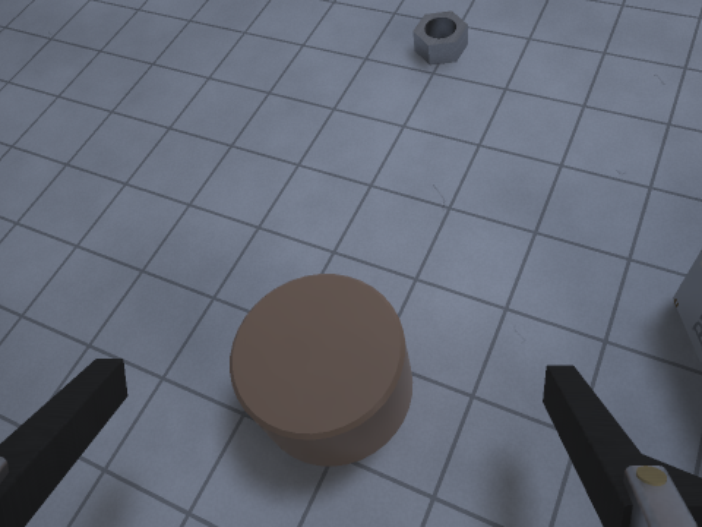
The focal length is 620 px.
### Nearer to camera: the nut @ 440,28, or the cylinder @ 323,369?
the cylinder

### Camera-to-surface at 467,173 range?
~222 millimeters

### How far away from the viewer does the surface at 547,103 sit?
~233 millimeters

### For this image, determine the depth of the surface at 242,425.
~186 millimeters

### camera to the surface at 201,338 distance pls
~203 millimeters

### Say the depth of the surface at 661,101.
~225 millimeters

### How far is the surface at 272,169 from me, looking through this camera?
~237 millimeters

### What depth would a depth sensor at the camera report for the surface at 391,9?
~276 millimeters

